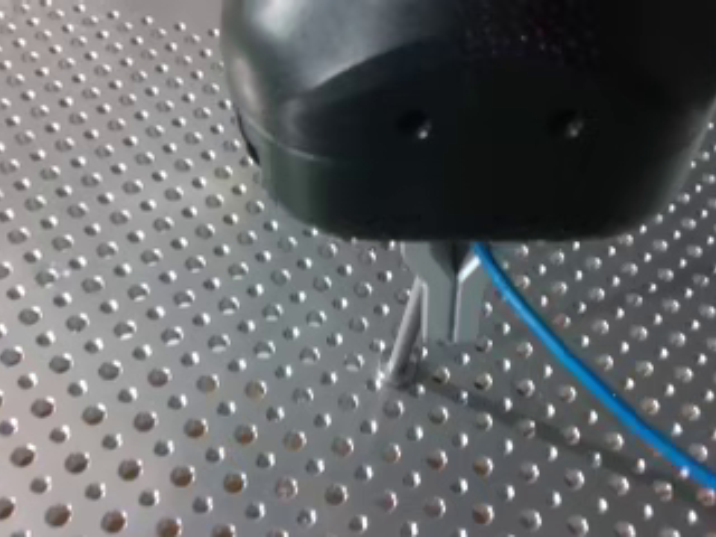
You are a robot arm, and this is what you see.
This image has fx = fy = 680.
Is point (714, 137) out past 40 inches from the camera?
=> no
Check whether point (294, 473) lies at a greater depth than point (231, 256).
=> no
Need depth of point (95, 213) from the camera. Measure in inches.
=> ~13.3 inches
Going by depth from the camera, is point (497, 457) the nearer one relative to point (45, 198)?
=> yes
